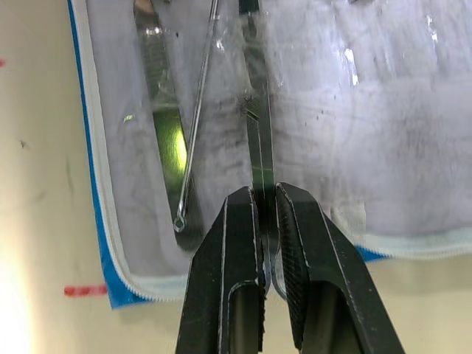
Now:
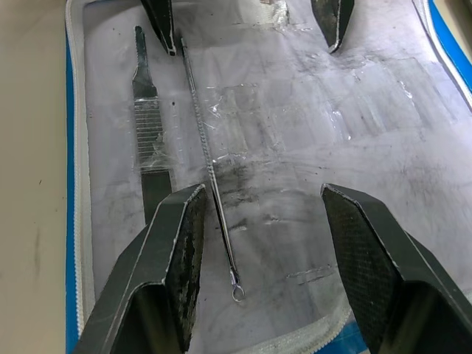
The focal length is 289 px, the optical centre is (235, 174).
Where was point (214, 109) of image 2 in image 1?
[218, 43]
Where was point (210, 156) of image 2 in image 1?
[213, 95]
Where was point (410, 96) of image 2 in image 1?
[433, 36]
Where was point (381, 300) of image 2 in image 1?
on the gripper
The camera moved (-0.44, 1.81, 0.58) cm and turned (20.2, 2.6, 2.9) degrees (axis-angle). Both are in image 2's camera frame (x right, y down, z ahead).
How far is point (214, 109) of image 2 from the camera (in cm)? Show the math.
Same point in image 1: (218, 43)
Lens distortion: small
Without the rotation = (218, 43) rotated by (-20.2, -2.6, -2.9) degrees = (203, 154)
Parallax in y = 154 − 109 = 45 px
Pixels from centre = 154 − 174 = -20 px
Depth = (focal length × move down − pixels from centre × move ahead) / parallax = (289 × 1.81 − (-20) × 0.58) / 45 = (523.09 − (-11.6)) / 45 = 534.69 / 45 = 11.9 cm
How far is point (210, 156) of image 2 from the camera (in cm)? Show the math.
Same point in image 1: (213, 95)
Lens distortion: small
Without the rotation = (213, 95) rotated by (-20.2, -2.6, -2.9) degrees = (199, 200)
Parallax in y = 200 − 156 = 44 px
Pixels from centre = 200 − 174 = 26 px
Depth = (focal length × move down − pixels from centre × move ahead) / parallax = (289 × 1.81 − 26 × 0.58) / 44 = (523.09 − 15.08) / 44 = 508.01 / 44 = 11.5 cm
